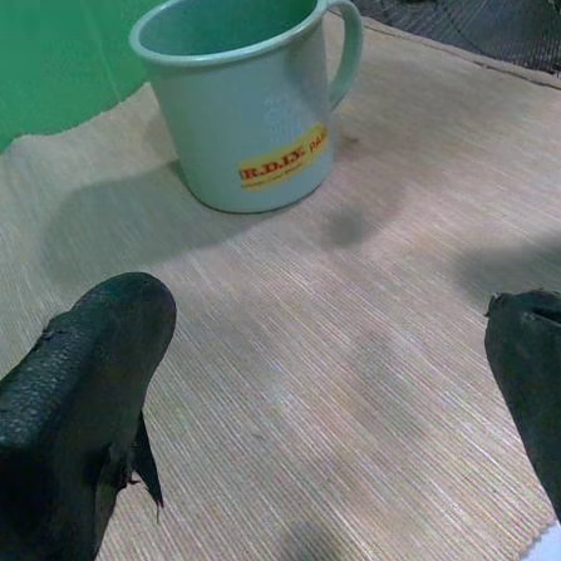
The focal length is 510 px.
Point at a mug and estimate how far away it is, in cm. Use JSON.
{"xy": [244, 93], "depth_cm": 19.6}
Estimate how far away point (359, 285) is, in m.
0.204
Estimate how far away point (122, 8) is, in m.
0.310
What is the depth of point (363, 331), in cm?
18.9
